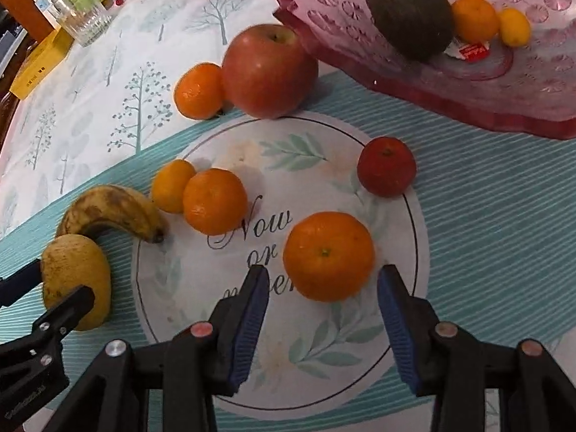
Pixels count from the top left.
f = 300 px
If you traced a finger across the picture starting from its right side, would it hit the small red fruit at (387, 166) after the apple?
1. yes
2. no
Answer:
2. no
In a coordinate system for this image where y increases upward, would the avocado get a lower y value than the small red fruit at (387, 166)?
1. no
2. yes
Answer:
1. no
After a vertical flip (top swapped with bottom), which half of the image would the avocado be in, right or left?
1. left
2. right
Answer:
2. right
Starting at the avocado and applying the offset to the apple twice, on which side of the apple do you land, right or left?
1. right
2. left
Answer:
2. left
